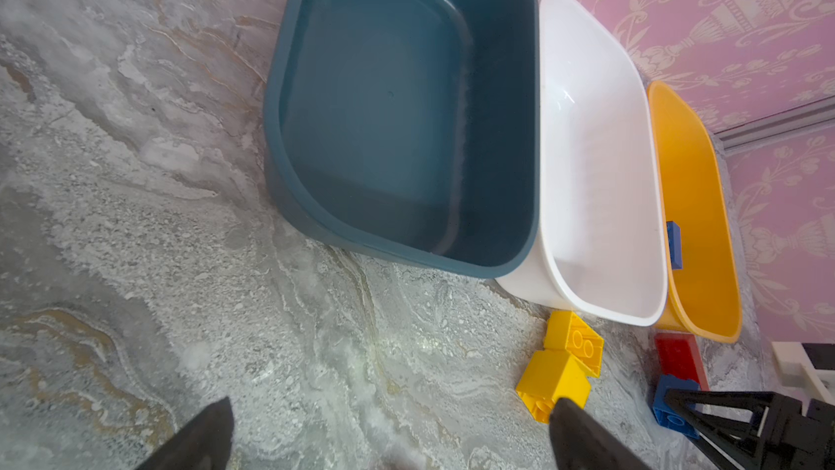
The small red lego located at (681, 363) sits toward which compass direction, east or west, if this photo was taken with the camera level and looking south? West.
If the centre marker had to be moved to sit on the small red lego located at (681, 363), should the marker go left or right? Right.
